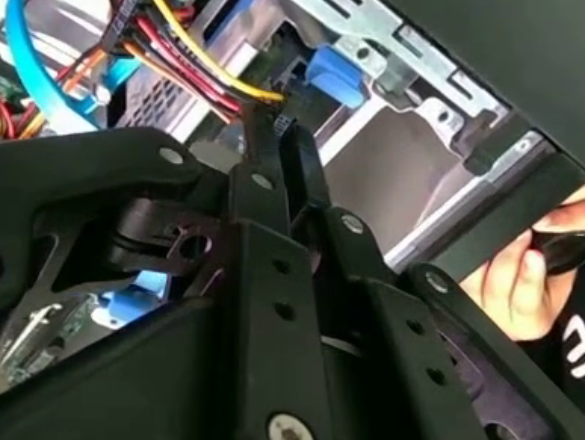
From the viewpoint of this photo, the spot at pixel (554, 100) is 16.7 centimeters away.
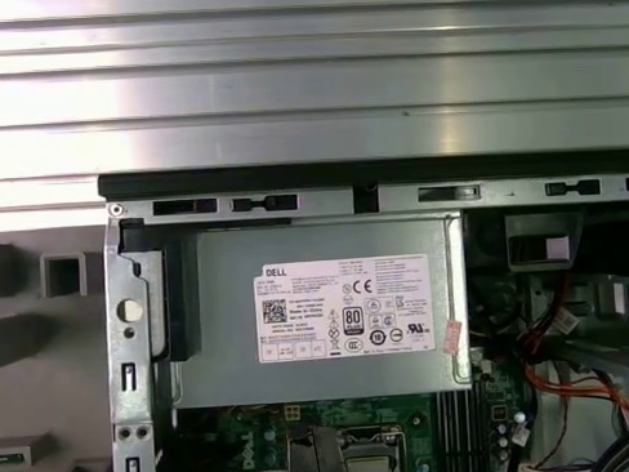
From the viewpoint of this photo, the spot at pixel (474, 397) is 36.5 centimeters away.
